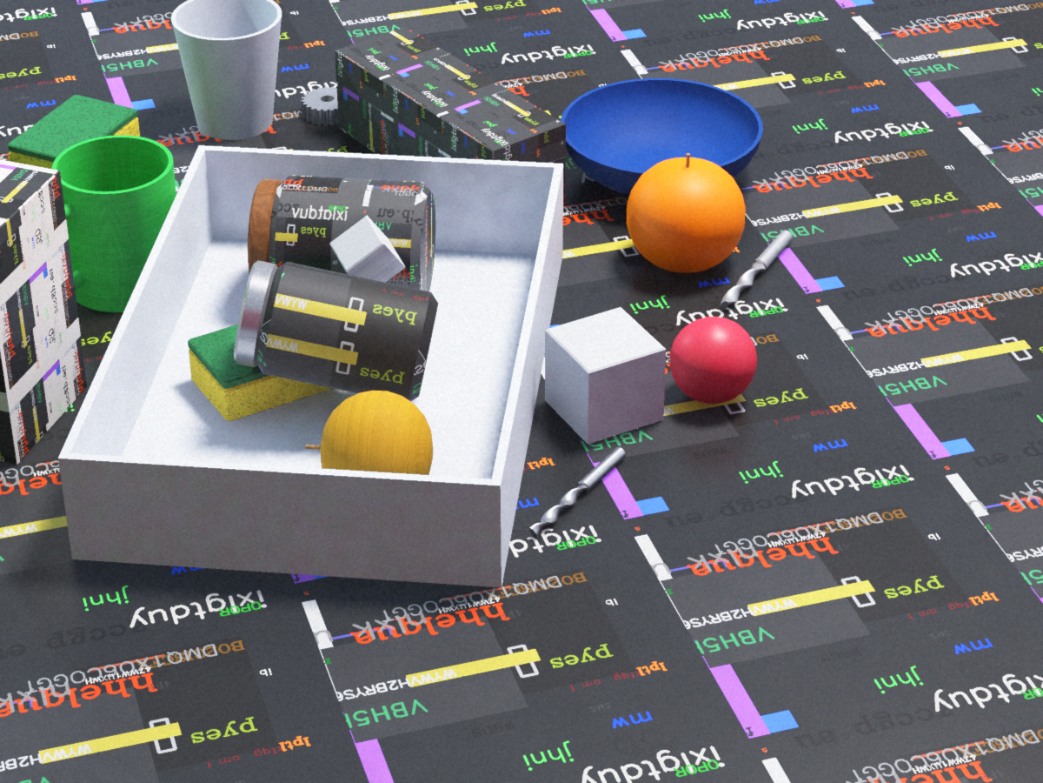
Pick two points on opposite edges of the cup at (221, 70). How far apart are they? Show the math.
True span: about 7.0 cm
Edge pixels: (183, 70), (275, 70)
Apparent span = 275 - 183 = 92 px
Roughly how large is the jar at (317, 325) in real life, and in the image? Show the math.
True span: about 11.9 cm
Edge pixels: (241, 310), (428, 349)
Apparent span = sqrt((428 - 241)^2 + (349 - 310)^2) = 191 px
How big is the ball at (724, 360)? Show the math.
True span: about 5.6 cm
Edge pixels: (669, 360), (756, 360)
Apparent span = 756 - 669 = 87 px
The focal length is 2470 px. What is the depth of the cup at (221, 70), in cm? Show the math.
Depth = focal length * true span / apparent span = 2470 * 7.0 / 92 = 187.9 cm
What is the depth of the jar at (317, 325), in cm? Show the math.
Depth = focal length * true span / apparent span = 2470 * 11.9 / 191 = 153.9 cm
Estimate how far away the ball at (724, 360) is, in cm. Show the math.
Depth = focal length * true span / apparent span = 2470 * 5.6 / 87 = 159.0 cm
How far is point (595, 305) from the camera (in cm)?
171.7
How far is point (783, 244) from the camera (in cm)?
176.9
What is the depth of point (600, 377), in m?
1.554
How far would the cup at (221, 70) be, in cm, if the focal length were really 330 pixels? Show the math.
Depth = focal length * true span / apparent span = 330 * 7.0 / 92 = 25.1 cm
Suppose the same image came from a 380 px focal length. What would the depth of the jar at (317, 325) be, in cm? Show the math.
Depth = focal length * true span / apparent span = 380 * 11.9 / 191 = 23.7 cm
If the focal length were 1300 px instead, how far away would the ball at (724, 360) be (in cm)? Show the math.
Depth = focal length * true span / apparent span = 1300 * 5.6 / 87 = 83.7 cm
